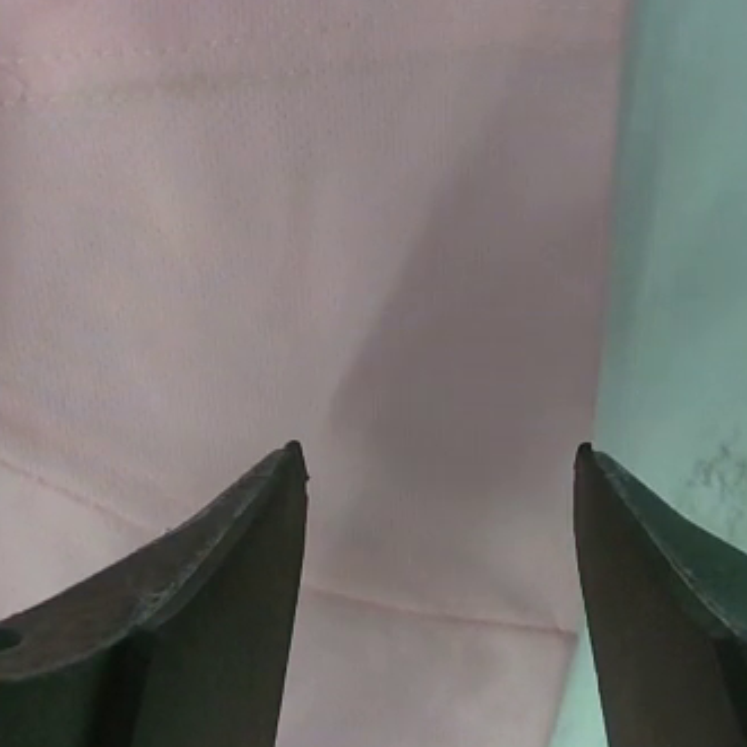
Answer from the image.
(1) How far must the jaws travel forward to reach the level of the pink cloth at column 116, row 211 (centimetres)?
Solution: The pink cloth at column 116, row 211: 3.6 cm.
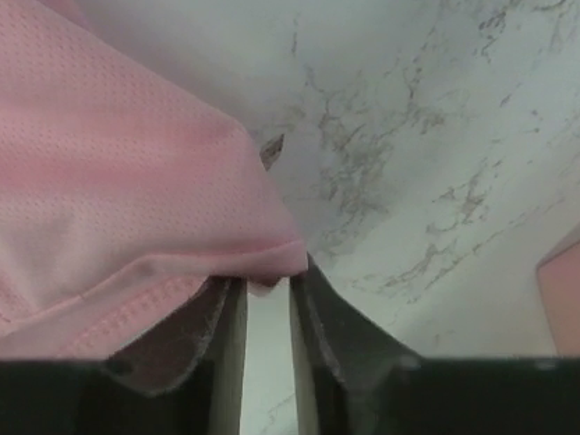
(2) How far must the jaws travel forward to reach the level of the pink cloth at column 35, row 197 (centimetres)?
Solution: The pink cloth at column 35, row 197: 0.6 cm.
